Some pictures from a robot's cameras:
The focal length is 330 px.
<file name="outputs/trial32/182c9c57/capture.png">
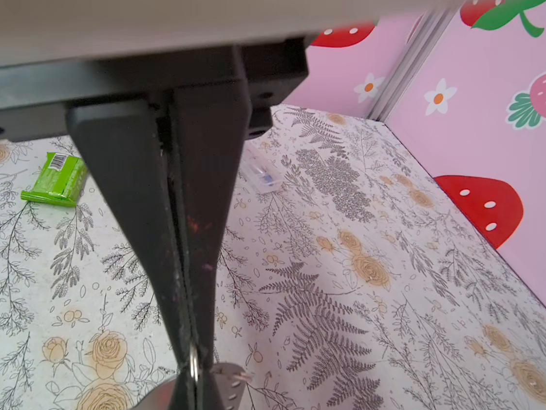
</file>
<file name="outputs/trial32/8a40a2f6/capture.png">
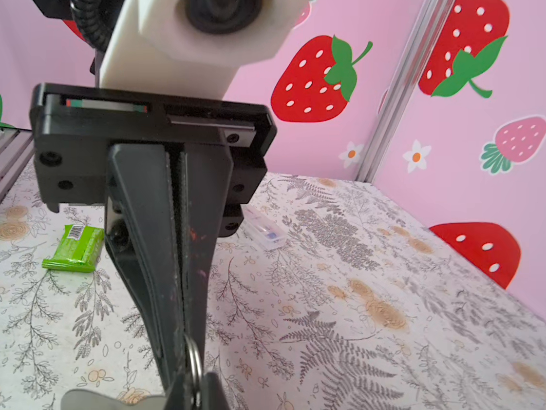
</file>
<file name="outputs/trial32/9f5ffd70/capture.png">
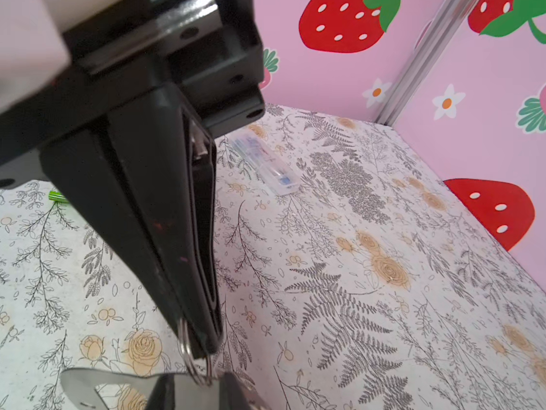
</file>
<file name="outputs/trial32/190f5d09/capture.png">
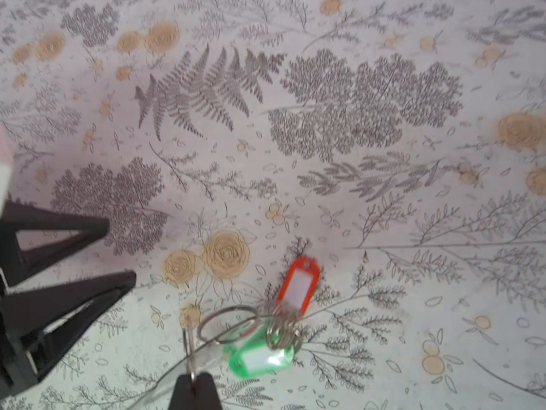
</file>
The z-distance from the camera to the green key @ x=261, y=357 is 249 mm.
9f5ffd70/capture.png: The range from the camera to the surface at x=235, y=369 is 262 mm.
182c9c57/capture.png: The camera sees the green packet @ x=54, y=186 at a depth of 296 mm.
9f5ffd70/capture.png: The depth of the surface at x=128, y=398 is 212 mm.
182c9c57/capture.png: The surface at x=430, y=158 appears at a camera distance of 710 mm.
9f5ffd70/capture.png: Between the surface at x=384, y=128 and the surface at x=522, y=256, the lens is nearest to the surface at x=522, y=256.
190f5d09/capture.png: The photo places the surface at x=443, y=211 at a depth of 282 mm.
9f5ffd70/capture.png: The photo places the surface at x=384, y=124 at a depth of 833 mm.
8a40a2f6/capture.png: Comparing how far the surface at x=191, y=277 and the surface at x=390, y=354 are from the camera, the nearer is the surface at x=191, y=277.
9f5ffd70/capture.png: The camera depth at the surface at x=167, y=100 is 85 mm.
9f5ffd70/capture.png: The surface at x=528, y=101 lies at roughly 614 mm from the camera.
